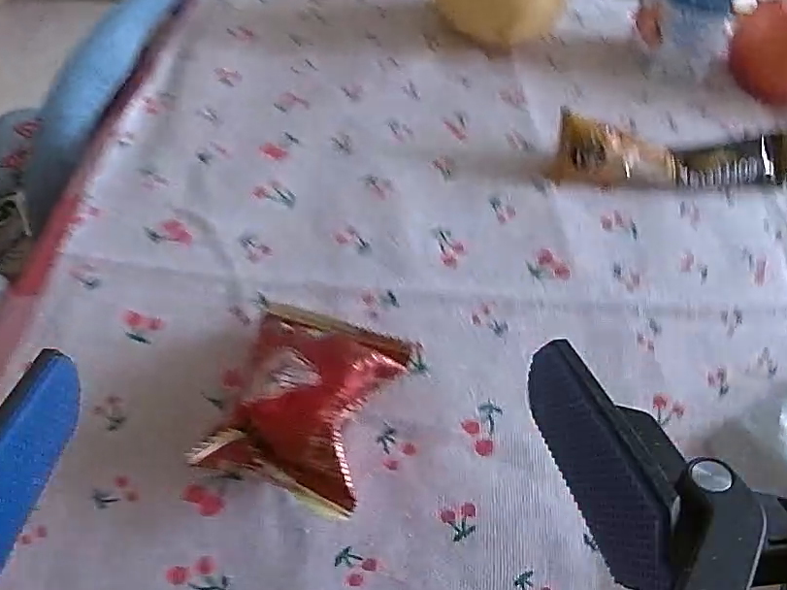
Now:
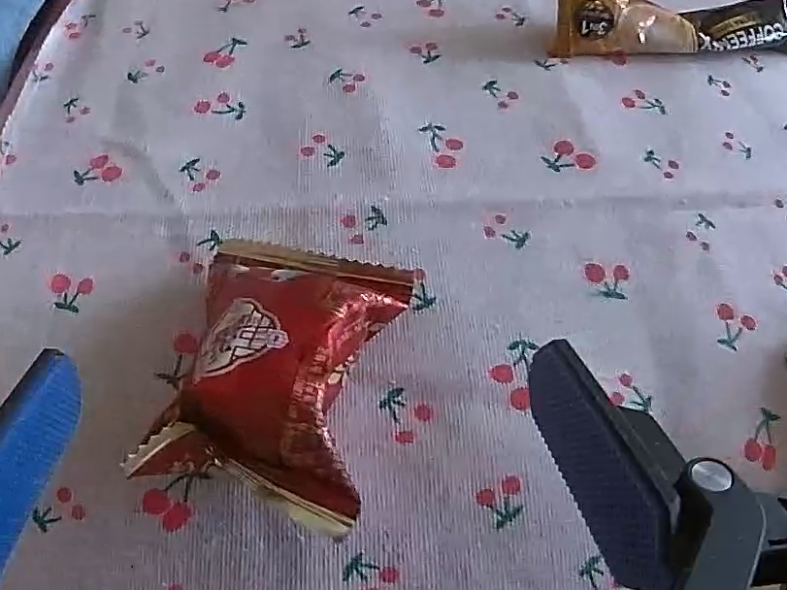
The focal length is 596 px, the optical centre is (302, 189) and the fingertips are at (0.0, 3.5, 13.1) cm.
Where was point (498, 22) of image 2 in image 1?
[508, 147]
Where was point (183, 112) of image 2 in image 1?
[243, 193]
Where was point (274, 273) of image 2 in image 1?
[309, 331]
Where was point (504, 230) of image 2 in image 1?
[488, 319]
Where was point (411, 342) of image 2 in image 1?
[404, 397]
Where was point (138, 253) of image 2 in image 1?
[200, 304]
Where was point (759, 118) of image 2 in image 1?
[721, 245]
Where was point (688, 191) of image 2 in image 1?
[645, 302]
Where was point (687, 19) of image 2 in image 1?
[672, 155]
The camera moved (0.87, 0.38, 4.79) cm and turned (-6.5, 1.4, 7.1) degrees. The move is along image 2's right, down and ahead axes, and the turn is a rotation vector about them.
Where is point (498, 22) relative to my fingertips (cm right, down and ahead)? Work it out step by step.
Match in image 1: (508, 147)
Lens distortion: too large to triangulate
Depth by eye ~ 22.1 cm
Right of the camera ~ 7.8 cm
Down from the camera ~ -6.6 cm
Offset = (right, down, depth) - fingertips = (7.8, -6.6, 22.1) - (0.0, 3.5, 13.1) = (7.8, -10.1, 9.0) cm
Would closing now pinch that exact spot? no
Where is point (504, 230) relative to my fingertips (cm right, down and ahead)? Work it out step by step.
Match in image 1: (488, 319)
Lens distortion: too large to triangulate
Depth by eye ~ 16.2 cm
Right of the camera ~ 5.7 cm
Down from the camera ~ 1.2 cm
Offset = (right, down, depth) - fingertips = (5.7, 1.2, 16.2) - (0.0, 3.5, 13.1) = (5.7, -2.3, 3.1) cm
Would closing now pinch that exact spot? no
